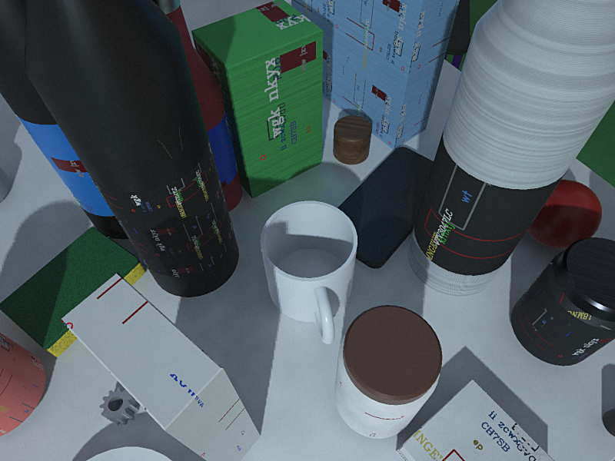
**depth from camera for the mug @ (x=310, y=254)
[inches]**
17.4

**Please report the distance between the lens and the point at (x=233, y=134). [inches]**
16.9

**What's the z-distance of the box @ (x=268, y=90) from the camera, in inches?**
15.5

**How far is the box @ (x=268, y=90) located from the point at (x=503, y=240), in inches?**
9.2

**In this image, which is closer: the point at (x=72, y=305) or the point at (x=503, y=240)?**
point at (x=503, y=240)

**Out of the ball @ (x=567, y=216) and the point at (x=388, y=149), which is closer in?**
ball @ (x=567, y=216)

**What distance is the point at (x=261, y=263) from the camera at, in inches?**
17.3

**Is it the case that the point at (x=158, y=457) lies farther from the camera than the point at (x=77, y=197)? Yes or no?**
No.

